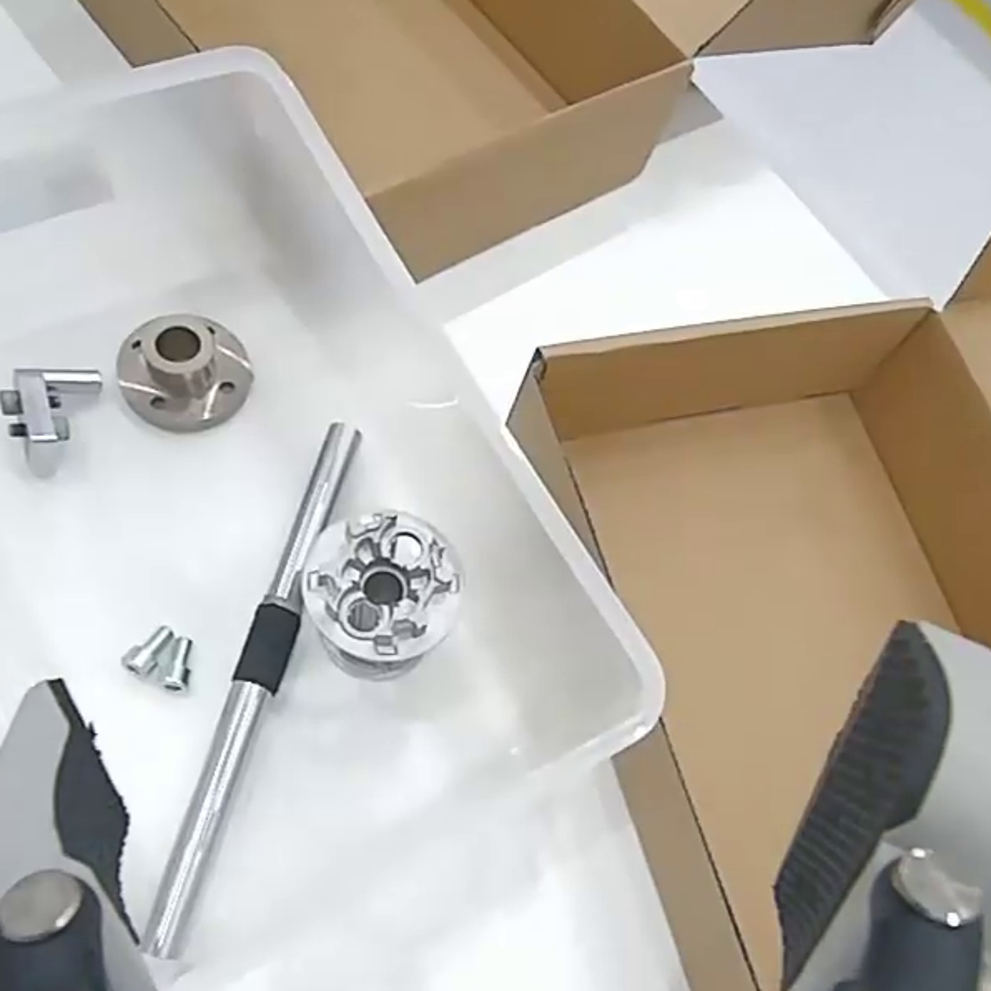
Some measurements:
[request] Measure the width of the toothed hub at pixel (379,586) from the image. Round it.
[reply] 6 cm
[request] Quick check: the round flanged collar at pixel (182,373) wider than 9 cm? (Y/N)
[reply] N
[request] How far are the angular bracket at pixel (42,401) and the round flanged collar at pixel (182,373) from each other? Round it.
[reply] 6 cm
